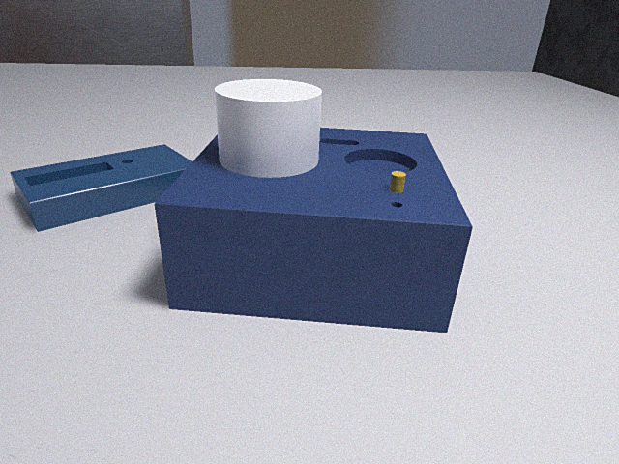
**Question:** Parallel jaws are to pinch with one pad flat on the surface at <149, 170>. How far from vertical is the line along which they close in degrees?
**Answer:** about 0 deg

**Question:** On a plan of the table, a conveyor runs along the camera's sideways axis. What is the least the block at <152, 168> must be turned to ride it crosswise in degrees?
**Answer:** about 49 deg

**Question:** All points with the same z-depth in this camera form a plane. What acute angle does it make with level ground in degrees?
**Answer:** about 61 deg

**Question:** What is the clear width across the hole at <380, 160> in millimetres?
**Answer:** about 41 mm

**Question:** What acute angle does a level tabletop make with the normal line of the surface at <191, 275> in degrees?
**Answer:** about 0 deg

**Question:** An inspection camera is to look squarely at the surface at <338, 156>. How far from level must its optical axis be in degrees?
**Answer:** about 90 deg

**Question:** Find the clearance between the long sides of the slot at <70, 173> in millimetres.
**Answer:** about 18 mm

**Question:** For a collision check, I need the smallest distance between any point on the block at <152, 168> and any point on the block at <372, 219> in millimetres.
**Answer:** about 28 mm

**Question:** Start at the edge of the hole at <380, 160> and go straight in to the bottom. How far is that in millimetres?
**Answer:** about 7 mm

